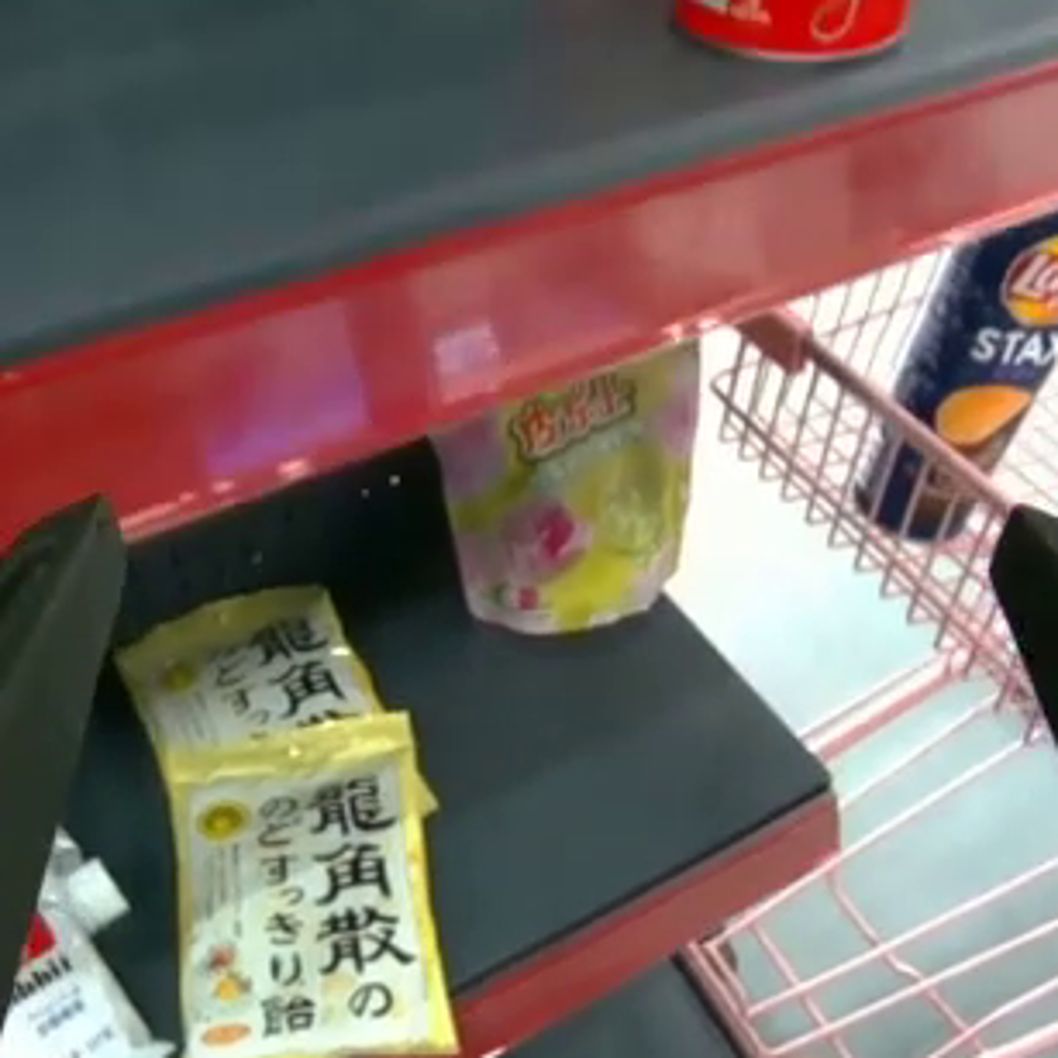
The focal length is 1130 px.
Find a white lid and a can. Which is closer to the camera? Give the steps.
White lid: pixel (94, 897), depth ≈ 56.3 cm
Can: pixel (784, 5), depth ≈ 29.8 cm
Comparison: 29.8 < 56.3
Closer: can
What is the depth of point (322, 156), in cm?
26.9
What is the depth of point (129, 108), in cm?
29.6
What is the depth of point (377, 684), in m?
0.687
